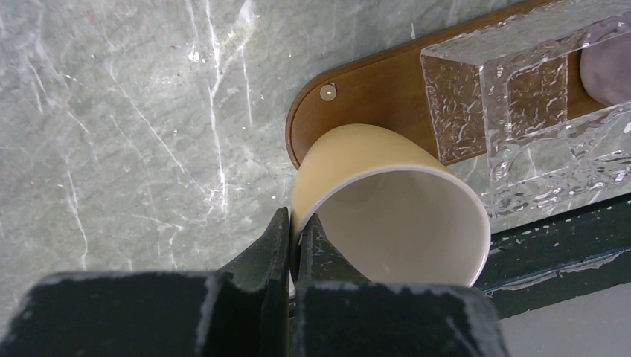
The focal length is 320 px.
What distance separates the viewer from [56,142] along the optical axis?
25.9 cm

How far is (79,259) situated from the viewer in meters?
0.31

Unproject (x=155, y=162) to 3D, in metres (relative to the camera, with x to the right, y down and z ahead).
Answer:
(-0.135, -0.015, 0.271)

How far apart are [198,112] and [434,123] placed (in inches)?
7.24

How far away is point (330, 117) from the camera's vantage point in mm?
237

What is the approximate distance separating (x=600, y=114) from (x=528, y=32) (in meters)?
0.06

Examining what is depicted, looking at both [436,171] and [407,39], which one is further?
[407,39]

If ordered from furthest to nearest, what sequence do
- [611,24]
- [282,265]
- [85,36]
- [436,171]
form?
[85,36] > [611,24] > [436,171] > [282,265]

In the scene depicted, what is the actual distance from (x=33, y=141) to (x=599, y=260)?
558mm

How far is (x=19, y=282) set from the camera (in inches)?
12.43

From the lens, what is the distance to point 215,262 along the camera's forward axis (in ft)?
1.05

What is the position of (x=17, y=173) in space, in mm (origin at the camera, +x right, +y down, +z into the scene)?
(-250, -6, 267)

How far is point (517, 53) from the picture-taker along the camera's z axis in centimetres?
14.8

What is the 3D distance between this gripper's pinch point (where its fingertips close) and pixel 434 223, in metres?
0.07

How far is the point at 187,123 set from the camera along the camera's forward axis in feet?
0.85

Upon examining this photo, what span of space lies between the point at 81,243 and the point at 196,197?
0.12 m

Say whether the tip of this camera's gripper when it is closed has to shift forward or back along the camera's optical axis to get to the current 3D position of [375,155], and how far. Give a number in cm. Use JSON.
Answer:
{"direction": "back", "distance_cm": 2.3}

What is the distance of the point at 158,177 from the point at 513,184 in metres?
0.27

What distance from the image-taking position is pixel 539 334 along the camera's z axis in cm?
39.3

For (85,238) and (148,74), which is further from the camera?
(85,238)

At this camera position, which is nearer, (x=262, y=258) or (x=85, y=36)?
(x=262, y=258)

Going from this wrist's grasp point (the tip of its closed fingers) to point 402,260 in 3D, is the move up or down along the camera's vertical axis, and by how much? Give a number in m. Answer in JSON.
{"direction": "down", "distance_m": 0.025}

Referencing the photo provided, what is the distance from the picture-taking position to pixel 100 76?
24.0cm

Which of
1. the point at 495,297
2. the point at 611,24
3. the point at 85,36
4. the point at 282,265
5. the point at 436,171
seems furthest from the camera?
the point at 495,297

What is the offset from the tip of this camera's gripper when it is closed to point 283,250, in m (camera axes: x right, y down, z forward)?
(-0.003, 0.003, -0.054)

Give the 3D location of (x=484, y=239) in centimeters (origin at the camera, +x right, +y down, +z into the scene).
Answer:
(6.9, 2.4, 13.0)

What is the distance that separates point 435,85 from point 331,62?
79 mm
